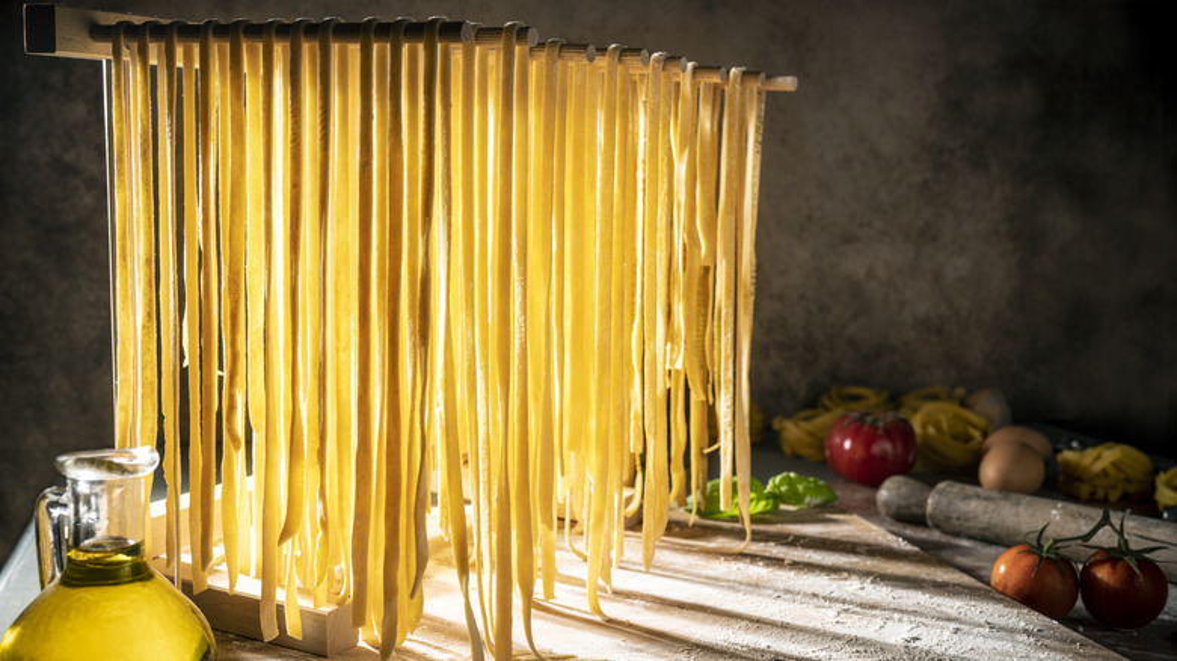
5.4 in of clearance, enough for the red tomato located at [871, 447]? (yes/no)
Yes.
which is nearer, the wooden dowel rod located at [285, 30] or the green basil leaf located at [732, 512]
The wooden dowel rod.
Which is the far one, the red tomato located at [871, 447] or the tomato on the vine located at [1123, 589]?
The red tomato.
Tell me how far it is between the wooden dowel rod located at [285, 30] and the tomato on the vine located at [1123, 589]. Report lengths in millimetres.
586 mm.
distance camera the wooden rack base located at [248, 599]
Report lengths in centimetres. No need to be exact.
81 cm.
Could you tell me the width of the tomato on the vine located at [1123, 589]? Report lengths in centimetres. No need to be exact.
5 cm.
